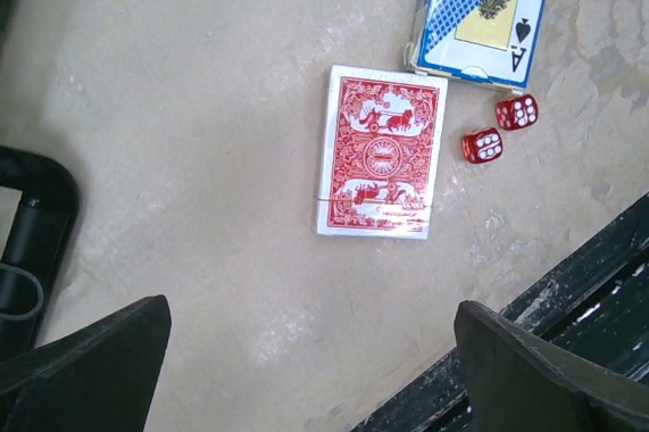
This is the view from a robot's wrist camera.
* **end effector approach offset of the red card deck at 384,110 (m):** 0.141
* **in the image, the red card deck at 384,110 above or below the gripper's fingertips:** above
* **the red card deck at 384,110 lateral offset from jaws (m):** right by 0.033
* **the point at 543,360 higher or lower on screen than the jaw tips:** lower
